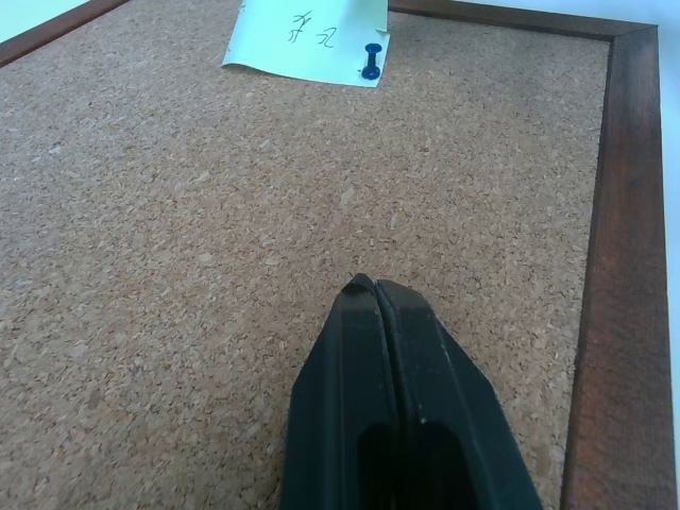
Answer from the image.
Is it pixel (61,227) or pixel (597,482) that's closer to the camera?
Pixel (597,482)
Measured from the camera, is pixel (582,239) farther than pixel (445,70)?
No
How far into the scene is pixel (78,410), counting from the camera?
8.9 centimeters
Camera-to-pixel (472,286) range?
10.6 centimeters
Estimate the distance from the camera to pixel (665,46).
18.9 centimeters
